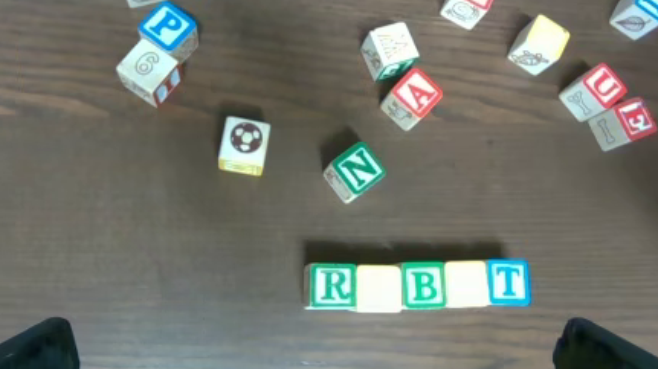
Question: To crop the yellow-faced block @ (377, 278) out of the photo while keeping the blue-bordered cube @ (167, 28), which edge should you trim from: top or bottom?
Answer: bottom

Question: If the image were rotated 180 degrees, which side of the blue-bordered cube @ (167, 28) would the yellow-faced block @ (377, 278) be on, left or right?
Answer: left

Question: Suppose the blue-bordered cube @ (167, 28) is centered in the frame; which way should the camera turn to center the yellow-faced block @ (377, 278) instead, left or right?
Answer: right

